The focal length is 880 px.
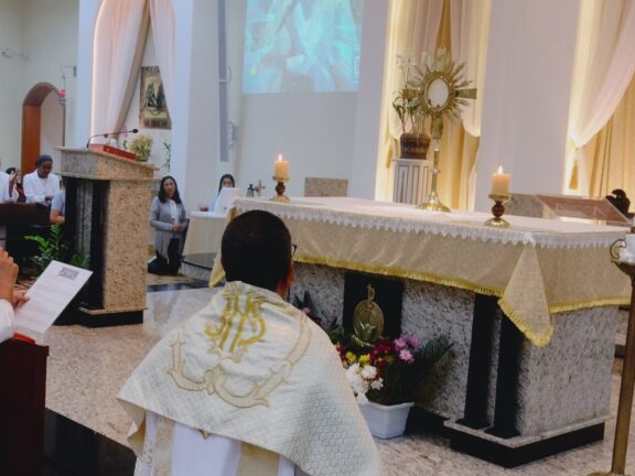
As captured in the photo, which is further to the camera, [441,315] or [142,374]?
[441,315]

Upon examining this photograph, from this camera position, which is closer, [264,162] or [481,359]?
[481,359]

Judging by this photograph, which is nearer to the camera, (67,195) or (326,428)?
(326,428)

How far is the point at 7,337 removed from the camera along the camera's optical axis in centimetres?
293

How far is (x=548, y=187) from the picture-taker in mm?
9608

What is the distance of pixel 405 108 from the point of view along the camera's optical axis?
608 cm

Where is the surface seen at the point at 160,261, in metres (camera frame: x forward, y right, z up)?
(10.67, -1.92, -0.29)

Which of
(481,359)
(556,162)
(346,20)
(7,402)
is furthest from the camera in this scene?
(346,20)

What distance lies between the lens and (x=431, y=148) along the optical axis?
30.4 ft

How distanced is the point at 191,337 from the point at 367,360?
2541mm

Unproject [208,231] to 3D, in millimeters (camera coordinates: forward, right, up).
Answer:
(10751, -1334, 75)

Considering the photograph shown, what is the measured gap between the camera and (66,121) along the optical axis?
54.8 feet

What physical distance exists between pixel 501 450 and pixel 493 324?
2.03 ft

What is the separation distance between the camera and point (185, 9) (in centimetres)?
1296

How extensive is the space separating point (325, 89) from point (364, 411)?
315 inches

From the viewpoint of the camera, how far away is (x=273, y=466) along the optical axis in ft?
6.89

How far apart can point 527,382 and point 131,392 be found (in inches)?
103

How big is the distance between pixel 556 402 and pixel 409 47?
658 cm

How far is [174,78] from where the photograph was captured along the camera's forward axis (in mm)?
13399

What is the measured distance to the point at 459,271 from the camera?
14.6 feet

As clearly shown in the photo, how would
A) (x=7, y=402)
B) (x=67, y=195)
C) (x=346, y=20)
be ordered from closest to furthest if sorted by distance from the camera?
(x=7, y=402) → (x=67, y=195) → (x=346, y=20)

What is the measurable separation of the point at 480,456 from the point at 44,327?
7.80 feet

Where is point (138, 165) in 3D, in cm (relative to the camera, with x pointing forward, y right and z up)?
(701, -144, 58)
